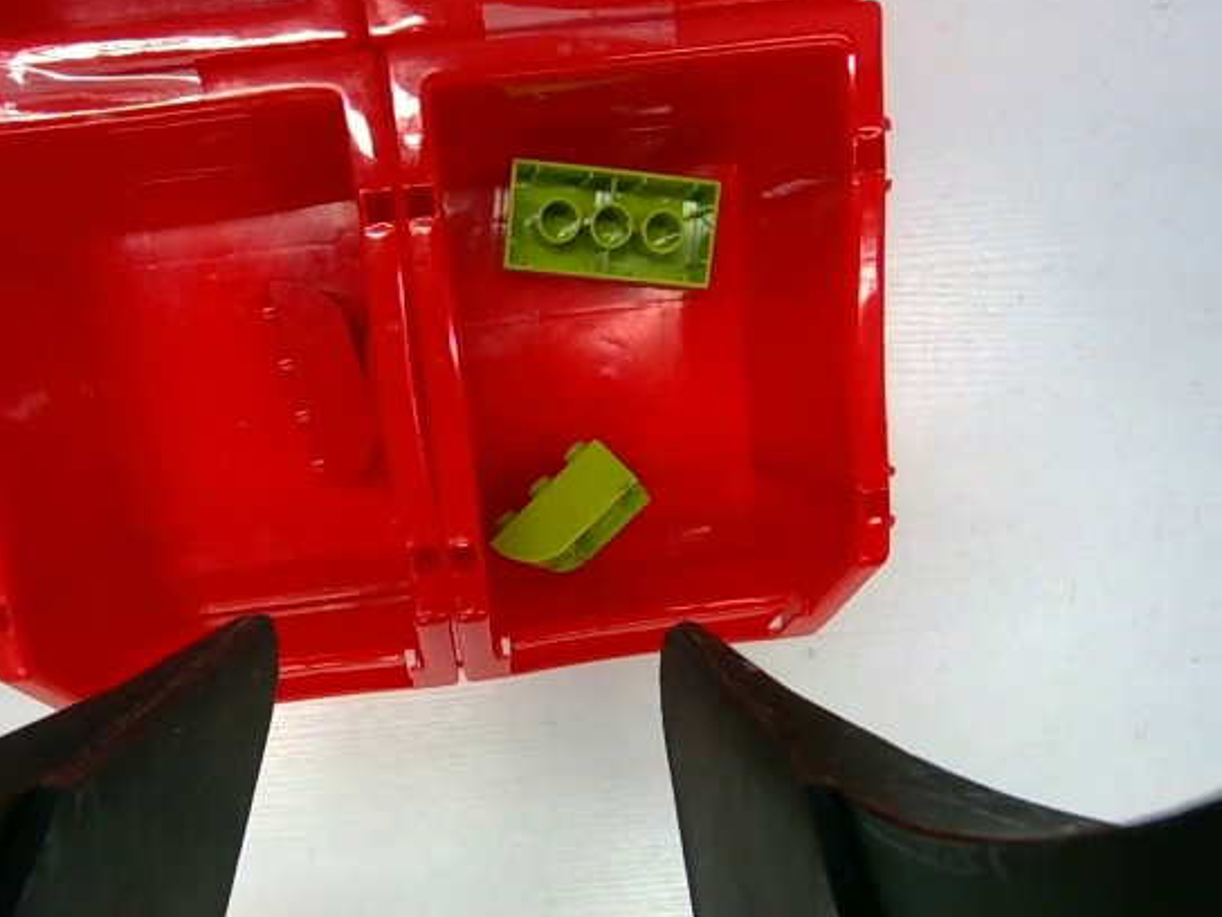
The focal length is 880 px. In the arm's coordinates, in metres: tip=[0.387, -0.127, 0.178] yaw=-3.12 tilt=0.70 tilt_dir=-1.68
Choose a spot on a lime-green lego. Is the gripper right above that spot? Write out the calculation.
Lime-green lego: pixel (580, 221)
Where the gripper would land: (439, 544)
Error right in the picture ~ 0.045 m
Error up in the picture ~ 0.087 m
Picture right, in the arm's axes = (cos(yaw), sin(yaw)) = (cos(-3.12), sin(-3.12)) = (-1.000, -0.022)
Picture up, in the arm's axes = (-sin(yaw), cos(yaw)) = (0.022, -1.000)
Move = error right * picture right + error up * picture up = 0.045 * (-1.000, -0.022) + 0.087 * (0.022, -1.000) = (-0.043, -0.088) m
New position = tip + move = (0.387, -0.127) + (-0.043, -0.088) = (0.344, -0.215) m
Length of the move = sqrt((-0.043)**2 + (-0.088)**2) = 0.098 m
Lined up (within 0.02 m)? 0.098 >= 0.02, so no
